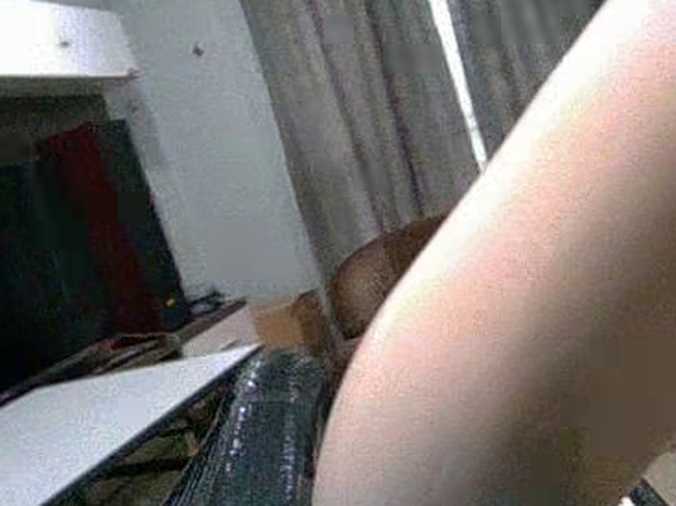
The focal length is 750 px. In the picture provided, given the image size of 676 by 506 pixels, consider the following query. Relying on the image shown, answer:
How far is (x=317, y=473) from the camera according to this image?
6.3cm

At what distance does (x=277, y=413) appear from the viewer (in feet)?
0.24

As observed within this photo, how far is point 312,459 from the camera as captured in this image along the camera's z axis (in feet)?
0.22

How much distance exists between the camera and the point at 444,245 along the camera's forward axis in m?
0.06
